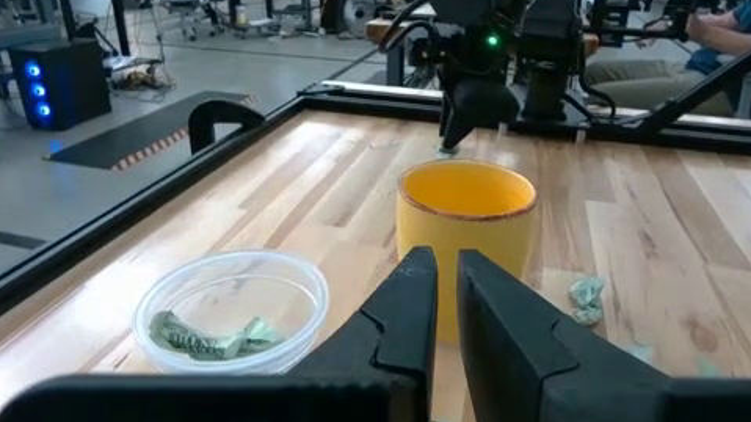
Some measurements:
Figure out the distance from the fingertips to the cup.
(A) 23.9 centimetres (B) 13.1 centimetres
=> A
